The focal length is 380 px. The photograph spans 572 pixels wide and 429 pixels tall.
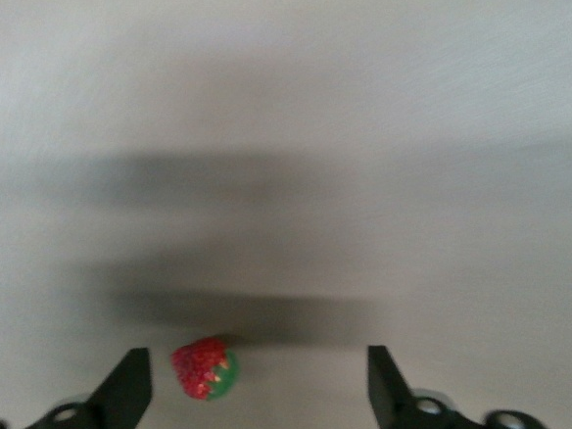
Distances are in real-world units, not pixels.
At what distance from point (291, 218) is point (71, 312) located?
0.153 meters

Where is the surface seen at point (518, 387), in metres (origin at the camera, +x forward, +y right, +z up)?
(0.204, 0.126, -0.094)

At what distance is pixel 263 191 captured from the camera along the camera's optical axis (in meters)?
0.202

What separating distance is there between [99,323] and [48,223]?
0.224 feet

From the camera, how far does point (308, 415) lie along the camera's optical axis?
22.4 centimetres

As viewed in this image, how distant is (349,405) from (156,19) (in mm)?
236

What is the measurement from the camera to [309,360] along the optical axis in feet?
0.714

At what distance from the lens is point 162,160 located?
20.6cm

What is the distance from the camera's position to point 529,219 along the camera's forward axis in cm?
18.6

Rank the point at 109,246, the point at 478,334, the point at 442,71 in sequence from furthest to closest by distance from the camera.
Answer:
the point at 109,246
the point at 478,334
the point at 442,71

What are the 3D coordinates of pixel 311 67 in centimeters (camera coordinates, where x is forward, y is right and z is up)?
(18.6, 1.3, 7.2)

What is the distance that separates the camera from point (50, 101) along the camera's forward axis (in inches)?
8.22

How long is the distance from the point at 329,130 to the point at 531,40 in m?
0.098

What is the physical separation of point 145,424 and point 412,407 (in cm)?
20.1

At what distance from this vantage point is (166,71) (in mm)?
196

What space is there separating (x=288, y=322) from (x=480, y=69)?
161mm

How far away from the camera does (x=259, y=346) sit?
218mm

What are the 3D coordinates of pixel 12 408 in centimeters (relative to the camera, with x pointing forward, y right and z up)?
(25.8, -18.8, -13.4)

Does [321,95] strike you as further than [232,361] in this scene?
No

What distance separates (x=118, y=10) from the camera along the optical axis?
0.193m

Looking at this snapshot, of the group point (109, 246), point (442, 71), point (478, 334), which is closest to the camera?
point (442, 71)

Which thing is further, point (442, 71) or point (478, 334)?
point (478, 334)
